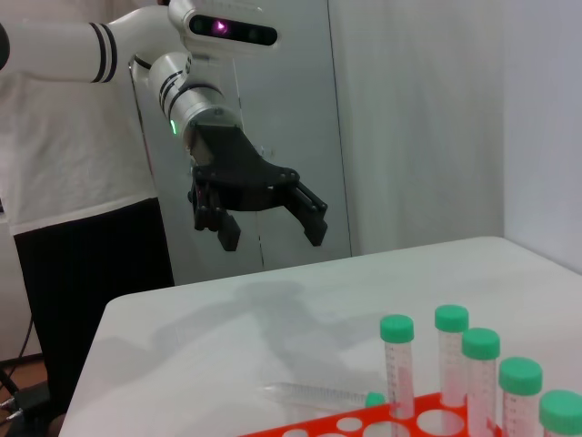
Prompt: How much farther away does the point at [438, 74] sit than the point at [563, 244]? Reply in plain English.
Response: 0.55 metres behind.

Prompt: Camera-to-point at [409, 47] range? Reply in plain English.
Response: I'd say 1.43 metres.

Prompt: depth from camera for the point at [316, 105]
Reply in plain English.
Response: Estimated at 2.11 metres.

Prompt: how far is it the point at [563, 244] to the point at [409, 47]
Reply in plain English.
Response: It comes to 0.83 metres.

Prompt: Depth reading at the point at [203, 418]? Reply in plain English.
Response: I'd say 0.49 metres.

